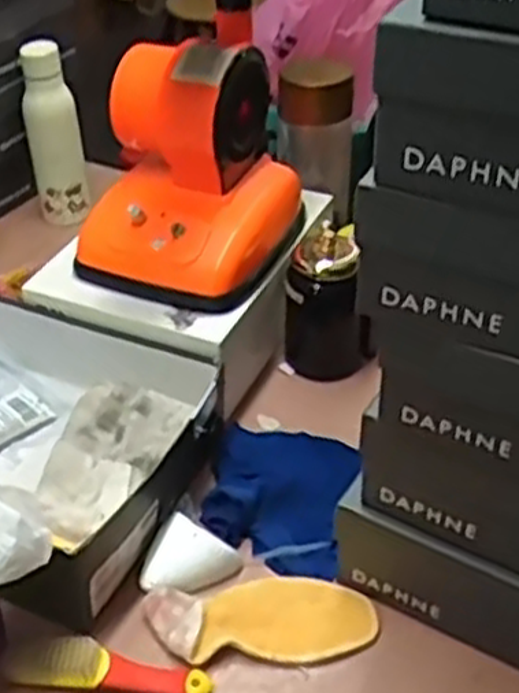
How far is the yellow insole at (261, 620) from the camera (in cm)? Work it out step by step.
Edge pixels: (146, 620), (378, 617)
Real size ≈ 18.4 cm
Size in the image = √((378 - 146)² + (620 - 617)²) = 232 px
Focal length ≈ 970 px
Distance = focal length × real size / size in the image = 970 × 18.4 / 232 = 76.9 cm
